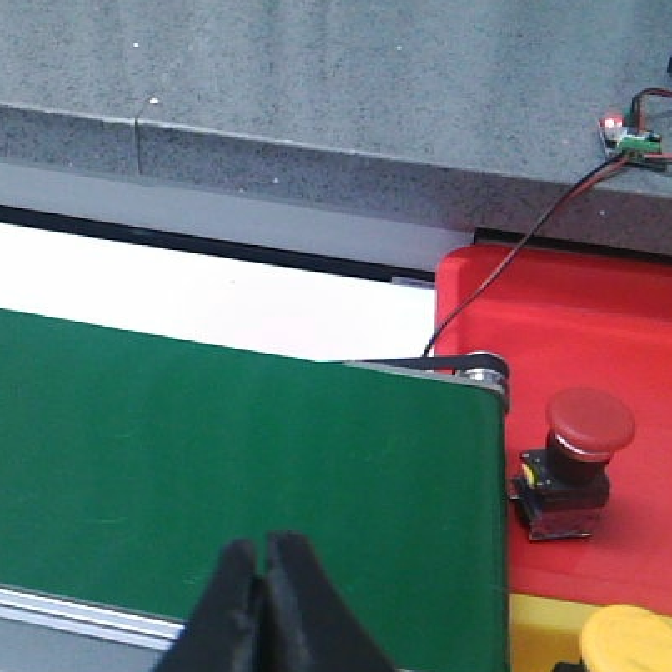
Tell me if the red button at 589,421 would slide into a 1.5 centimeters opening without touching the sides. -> No.
